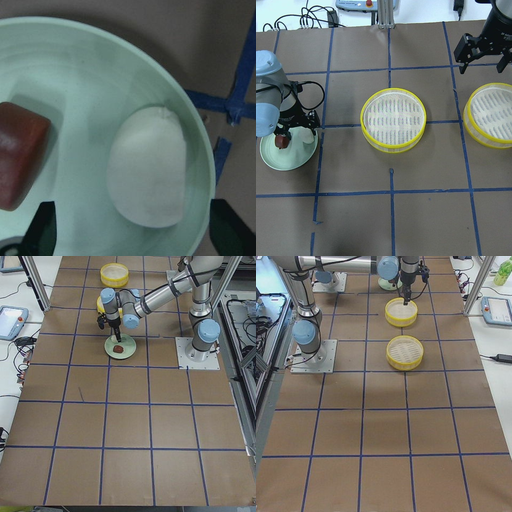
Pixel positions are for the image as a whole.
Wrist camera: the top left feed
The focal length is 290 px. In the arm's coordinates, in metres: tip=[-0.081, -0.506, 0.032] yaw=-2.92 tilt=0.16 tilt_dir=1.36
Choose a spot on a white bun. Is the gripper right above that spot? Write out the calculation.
White bun: at (147, 167)
Spot straight below the gripper: (131, 211)
Gap right in the picture ≈ 0.009 m
Gap up in the picture ≈ 0.027 m
Picture right, in the arm's axes = (cos(yaw), sin(yaw)) = (cos(-2.92), sin(-2.92)) = (-0.976, -0.220)
Picture up, in the arm's axes = (-sin(yaw), cos(yaw)) = (0.220, -0.976)
Move = gap right × picture right + gap up × picture up = 0.009 × (-0.976, -0.220) + 0.027 × (0.220, -0.976) = (-0.003, -0.028) m
Target = tip + move = (-0.081, -0.506) + (-0.003, -0.028) = (-0.084, -0.534) m
Distance to move = √((-0.003)² + (-0.028)²) = 0.028 m
Lined up (within 0.02 m)? 0.028 ≥ 0.02, so no
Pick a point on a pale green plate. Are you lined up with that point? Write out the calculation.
Pale green plate: at (76, 59)
Spot straight below the gripper: (131, 211)
Gap right in the picture ≈ -0.032 m
Gap up in the picture ≈ 0.083 m
Picture right, in the arm's axes = (cos(yaw), sin(yaw)) = (cos(-2.92), sin(-2.92)) = (-0.976, -0.220)
Picture up, in the arm's axes = (-sin(yaw), cos(yaw)) = (0.220, -0.976)
Move = gap right × picture right + gap up × picture up = -0.032 × (-0.976, -0.220) + 0.083 × (0.220, -0.976) = (0.049, -0.074) m
Target = tip + move = (-0.081, -0.506) + (0.049, -0.074) = (-0.032, -0.580) m
Distance to move = √(0.049² + (-0.074)²) = 0.089 m
Lined up (within 0.02 m)? 0.089 ≥ 0.02, so no
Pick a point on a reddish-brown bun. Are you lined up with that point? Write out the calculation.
Reddish-brown bun: at (5, 154)
Spot straight below the gripper: (131, 211)
Gap right in the picture ≈ -0.067 m
Gap up in the picture ≈ 0.036 m
Picture right, in the arm's axes = (cos(yaw), sin(yaw)) = (cos(-2.92), sin(-2.92)) = (-0.976, -0.220)
Picture up, in the arm's axes = (-sin(yaw), cos(yaw)) = (0.220, -0.976)
Move = gap right × picture right + gap up × picture up = -0.067 × (-0.976, -0.220) + 0.036 × (0.220, -0.976) = (0.073, -0.020) m
Target = tip + move = (-0.081, -0.506) + (0.073, -0.020) = (-0.008, -0.526) m
Distance to move = √(0.073² + (-0.020)²) = 0.076 m
Lined up (within 0.02 m)? 0.076 ≥ 0.02, so no
